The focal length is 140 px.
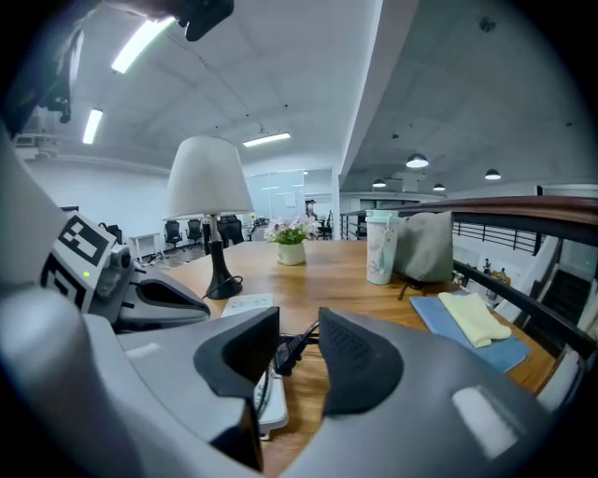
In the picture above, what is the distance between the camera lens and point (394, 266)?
344mm

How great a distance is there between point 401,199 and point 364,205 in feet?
5.55

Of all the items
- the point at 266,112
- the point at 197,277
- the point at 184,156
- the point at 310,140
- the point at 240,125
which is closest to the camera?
the point at 184,156

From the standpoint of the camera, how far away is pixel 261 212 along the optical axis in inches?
166.02

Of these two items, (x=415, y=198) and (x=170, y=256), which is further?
(x=415, y=198)

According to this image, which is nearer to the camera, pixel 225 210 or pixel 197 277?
pixel 225 210

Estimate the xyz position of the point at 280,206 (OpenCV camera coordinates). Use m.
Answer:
(-0.560, -0.974, 4.199)

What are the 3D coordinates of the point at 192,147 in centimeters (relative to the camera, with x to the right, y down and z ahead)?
(-21.1, -17.9, 20.9)

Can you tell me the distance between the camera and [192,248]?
166.53 inches

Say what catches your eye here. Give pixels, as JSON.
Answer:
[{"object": "plug", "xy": [286, 351]}]

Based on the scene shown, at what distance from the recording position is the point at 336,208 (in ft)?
13.15

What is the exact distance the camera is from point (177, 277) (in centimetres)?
41.1

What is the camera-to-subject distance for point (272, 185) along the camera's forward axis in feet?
13.65

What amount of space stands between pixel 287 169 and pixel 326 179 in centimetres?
130.9

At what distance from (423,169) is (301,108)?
5.09 meters

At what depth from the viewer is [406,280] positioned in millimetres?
324

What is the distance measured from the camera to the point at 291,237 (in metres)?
0.52

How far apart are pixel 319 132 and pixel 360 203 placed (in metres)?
3.25
